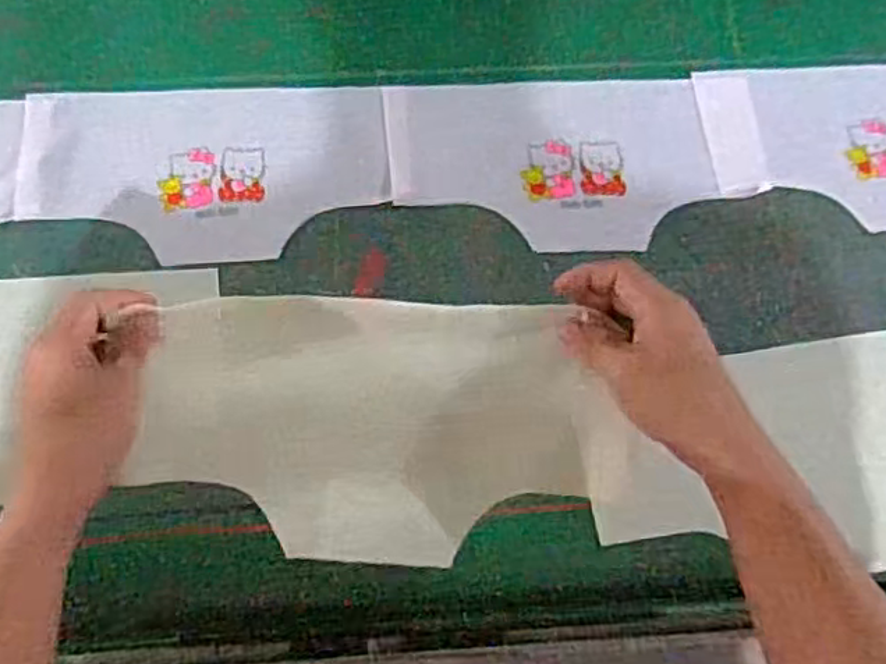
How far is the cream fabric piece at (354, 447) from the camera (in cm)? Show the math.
Edge pixels: (138, 423), (582, 444)
Real size ≈ 27.3 cm
Size in pixels = √((582 − 138)² + (444 − 423)²) = 444 px
Focal length ≈ 840 px
Depth = focal length × real size / size in pixels = 840 × 27.3 / 444 = 51.6 cm
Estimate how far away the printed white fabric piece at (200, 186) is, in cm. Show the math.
Edge pixels: (14, 184), (389, 177)
Real size ≈ 29.8 cm
Size in pixels = √((389 − 14)² + (184 − 177)²) = 375 px
Depth = focal length × real size / size in pixels = 840 × 29.8 / 375 = 66.8 cm
